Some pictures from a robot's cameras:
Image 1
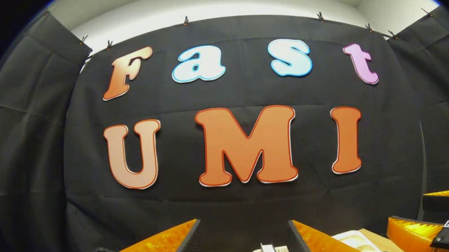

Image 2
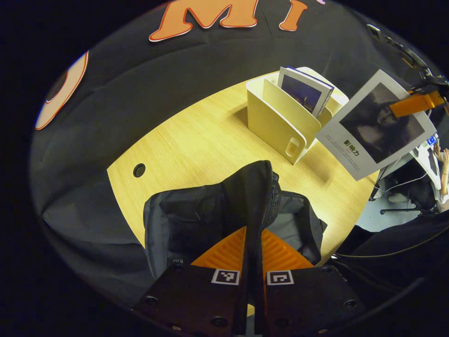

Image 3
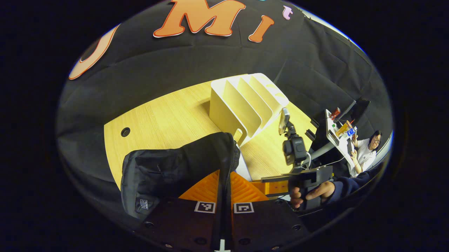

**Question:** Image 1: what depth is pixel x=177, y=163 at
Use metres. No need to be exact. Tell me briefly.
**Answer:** The z-distance from the camera to pixel x=177, y=163 is 0.68 meters.

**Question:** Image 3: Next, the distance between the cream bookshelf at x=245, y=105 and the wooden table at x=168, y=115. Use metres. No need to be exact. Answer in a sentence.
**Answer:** A string stretched from the cream bookshelf at x=245, y=105 to the wooden table at x=168, y=115 would measure 0.36 meters.

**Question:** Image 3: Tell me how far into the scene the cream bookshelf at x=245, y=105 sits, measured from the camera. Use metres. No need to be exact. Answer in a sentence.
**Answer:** The distance from the camera to the cream bookshelf at x=245, y=105 is 0.42 meters.

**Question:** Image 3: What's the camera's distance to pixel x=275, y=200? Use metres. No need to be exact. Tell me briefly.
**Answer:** The depth of pixel x=275, y=200 is 0.06 meters.

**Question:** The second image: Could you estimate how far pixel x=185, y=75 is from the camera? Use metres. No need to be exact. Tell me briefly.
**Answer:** The distance between the lens and pixel x=185, y=75 is 0.43 meters.

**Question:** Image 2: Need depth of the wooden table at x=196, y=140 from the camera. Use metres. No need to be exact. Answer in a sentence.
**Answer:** The depth at the wooden table at x=196, y=140 is 0.52 meters.

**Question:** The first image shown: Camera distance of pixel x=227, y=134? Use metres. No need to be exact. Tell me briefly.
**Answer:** Along the camera's viewing axis, pixel x=227, y=134 is 0.67 meters out.

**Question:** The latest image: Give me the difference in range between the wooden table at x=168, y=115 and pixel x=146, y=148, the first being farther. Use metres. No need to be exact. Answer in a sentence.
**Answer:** The depth of the wooden table at x=168, y=115 minus the depth of pixel x=146, y=148 comes out to 0.12 meters.

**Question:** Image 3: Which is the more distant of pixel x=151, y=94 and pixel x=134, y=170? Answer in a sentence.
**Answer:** Of pixel x=151, y=94 and pixel x=134, y=170, the one sitting further away is pixel x=151, y=94.

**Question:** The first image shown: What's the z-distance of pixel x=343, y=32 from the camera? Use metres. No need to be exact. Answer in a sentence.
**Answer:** The distance from the camera to pixel x=343, y=32 comes out to 0.72 meters.

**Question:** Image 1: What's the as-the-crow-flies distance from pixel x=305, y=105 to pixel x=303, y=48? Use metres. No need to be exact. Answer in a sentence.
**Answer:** A string stretched from pixel x=305, y=105 to pixel x=303, y=48 would measure 0.34 meters.

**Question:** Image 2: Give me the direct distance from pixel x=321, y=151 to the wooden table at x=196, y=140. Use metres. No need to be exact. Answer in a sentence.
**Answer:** The wooden table at x=196, y=140 lies at a distance from pixel x=321, y=151 of about 0.44 meters.

